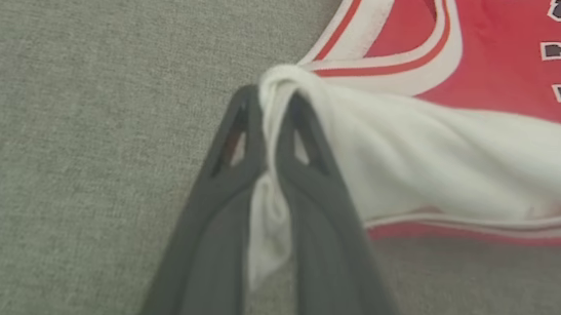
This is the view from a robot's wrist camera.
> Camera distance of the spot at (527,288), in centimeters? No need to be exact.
roughly 21 cm
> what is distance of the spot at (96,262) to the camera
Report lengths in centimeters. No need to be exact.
roughly 16 cm
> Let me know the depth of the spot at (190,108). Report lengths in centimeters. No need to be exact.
roughly 20 cm
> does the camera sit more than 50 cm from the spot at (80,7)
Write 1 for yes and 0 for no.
0
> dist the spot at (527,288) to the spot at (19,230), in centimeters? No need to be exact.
roughly 18 cm
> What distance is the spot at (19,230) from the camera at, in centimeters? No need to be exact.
roughly 16 cm
